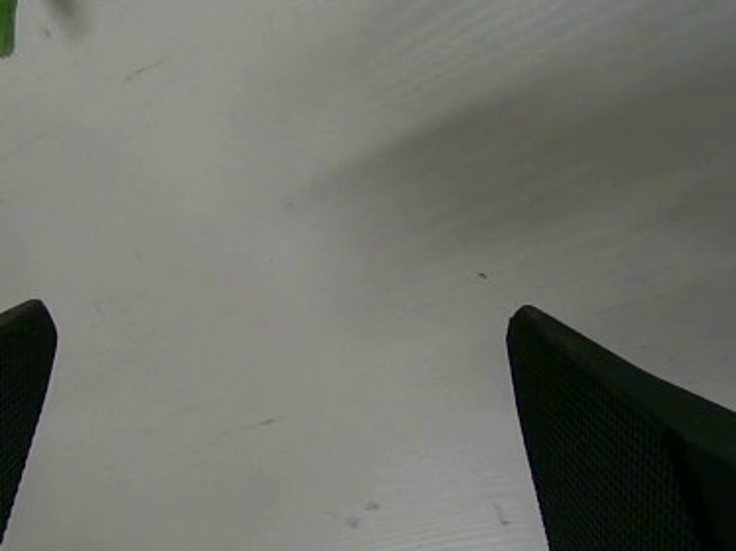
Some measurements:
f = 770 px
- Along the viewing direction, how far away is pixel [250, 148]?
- Its depth is about 22.6 cm.
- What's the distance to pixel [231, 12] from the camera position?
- Approximately 20.2 cm.
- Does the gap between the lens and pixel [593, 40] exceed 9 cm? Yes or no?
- Yes.
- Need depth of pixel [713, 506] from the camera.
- Roughly 7.8 cm from the viewpoint.
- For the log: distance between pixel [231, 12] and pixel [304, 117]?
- Close to 3.4 cm.
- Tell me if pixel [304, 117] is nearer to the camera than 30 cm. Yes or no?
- Yes.
